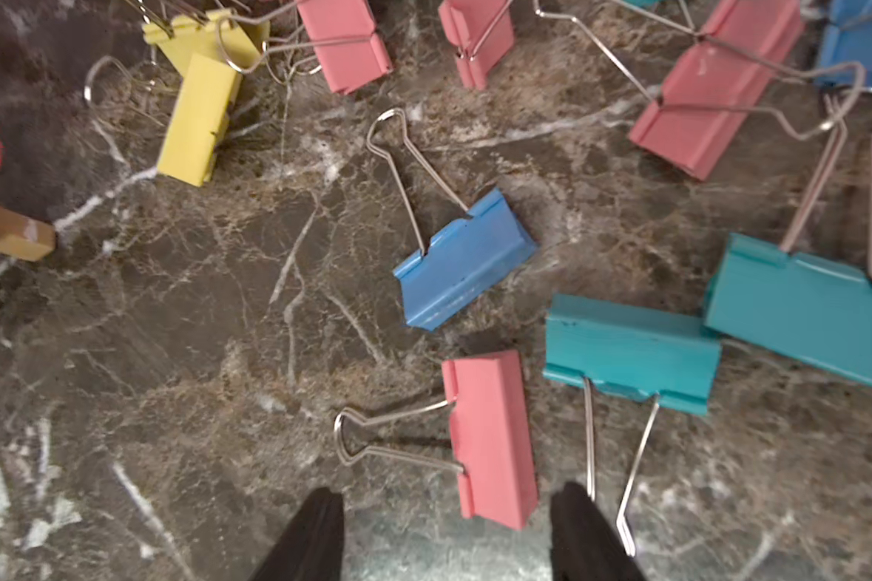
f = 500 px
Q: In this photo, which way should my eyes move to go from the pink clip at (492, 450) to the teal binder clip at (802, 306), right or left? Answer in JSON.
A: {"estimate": "right"}
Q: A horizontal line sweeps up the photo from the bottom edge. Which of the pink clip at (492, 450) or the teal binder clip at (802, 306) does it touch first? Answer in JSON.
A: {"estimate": "the pink clip"}
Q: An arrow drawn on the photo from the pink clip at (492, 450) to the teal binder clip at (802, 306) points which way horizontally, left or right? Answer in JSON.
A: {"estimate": "right"}
